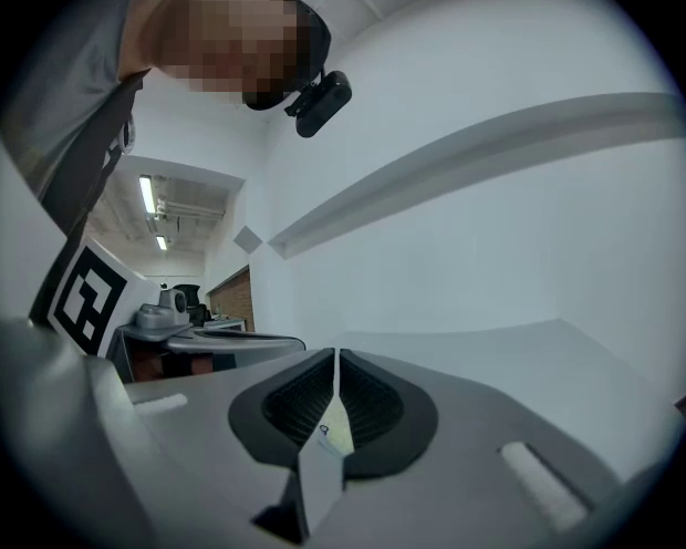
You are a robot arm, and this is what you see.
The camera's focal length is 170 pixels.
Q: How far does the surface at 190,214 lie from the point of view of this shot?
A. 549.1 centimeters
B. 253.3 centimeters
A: B.
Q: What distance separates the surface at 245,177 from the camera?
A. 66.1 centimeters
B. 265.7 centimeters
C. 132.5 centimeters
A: C.
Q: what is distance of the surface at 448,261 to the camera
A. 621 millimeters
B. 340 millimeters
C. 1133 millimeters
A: A.
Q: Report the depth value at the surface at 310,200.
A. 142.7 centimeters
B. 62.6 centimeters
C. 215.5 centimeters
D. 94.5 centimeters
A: D.
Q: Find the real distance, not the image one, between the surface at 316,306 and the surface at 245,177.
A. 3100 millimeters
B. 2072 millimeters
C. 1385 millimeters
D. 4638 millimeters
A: C.
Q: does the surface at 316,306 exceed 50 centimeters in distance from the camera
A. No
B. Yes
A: B.
